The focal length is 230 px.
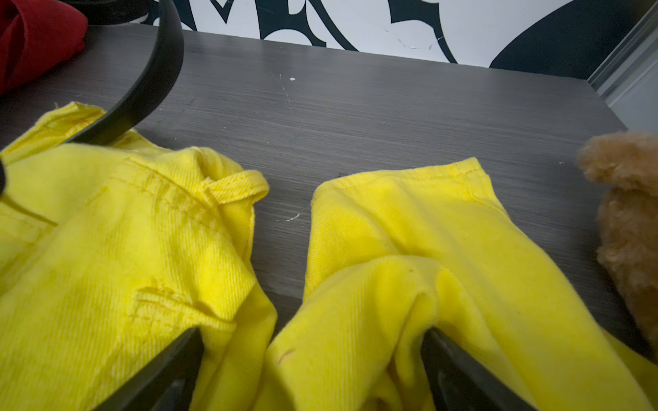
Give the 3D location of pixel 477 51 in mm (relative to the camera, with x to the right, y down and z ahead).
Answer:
(236, -213, 338)

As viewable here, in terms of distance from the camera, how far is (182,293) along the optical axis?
0.308 ft

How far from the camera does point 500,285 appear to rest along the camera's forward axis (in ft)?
0.413

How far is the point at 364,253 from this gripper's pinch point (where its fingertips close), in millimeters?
53

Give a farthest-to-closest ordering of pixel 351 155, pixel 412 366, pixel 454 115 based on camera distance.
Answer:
pixel 454 115 → pixel 351 155 → pixel 412 366

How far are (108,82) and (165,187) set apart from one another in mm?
314

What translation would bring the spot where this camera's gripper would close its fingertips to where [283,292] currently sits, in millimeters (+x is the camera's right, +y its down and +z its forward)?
(-22, 0, 51)

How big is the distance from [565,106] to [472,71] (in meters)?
0.116

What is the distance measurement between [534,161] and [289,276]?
0.817ft

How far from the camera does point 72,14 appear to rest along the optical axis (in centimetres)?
33.2

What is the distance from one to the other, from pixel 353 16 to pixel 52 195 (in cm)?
39.6

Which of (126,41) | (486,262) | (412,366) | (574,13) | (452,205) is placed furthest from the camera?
(126,41)

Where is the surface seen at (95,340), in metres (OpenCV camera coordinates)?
(-0.082, 0.046, 0.085)

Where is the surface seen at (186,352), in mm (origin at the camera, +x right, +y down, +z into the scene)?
(-46, 48, 81)

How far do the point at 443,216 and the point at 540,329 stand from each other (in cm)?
7.1

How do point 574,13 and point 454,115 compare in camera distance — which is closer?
point 454,115

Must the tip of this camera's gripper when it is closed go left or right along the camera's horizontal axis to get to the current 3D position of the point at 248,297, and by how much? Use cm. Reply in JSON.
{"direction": "left", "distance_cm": 3.5}

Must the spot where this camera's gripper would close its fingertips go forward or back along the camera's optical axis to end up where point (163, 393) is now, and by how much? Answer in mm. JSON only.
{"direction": "back", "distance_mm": 25}

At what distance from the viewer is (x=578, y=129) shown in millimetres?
249

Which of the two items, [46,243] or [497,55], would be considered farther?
[497,55]

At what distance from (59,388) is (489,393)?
13.4cm

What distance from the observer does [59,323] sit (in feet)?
0.279

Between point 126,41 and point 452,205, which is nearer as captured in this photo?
point 452,205

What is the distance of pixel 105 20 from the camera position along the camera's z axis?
1.377 ft

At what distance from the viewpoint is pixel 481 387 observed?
6.4cm

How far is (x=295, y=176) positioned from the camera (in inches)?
7.99

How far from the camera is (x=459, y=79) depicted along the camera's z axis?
1.042 ft
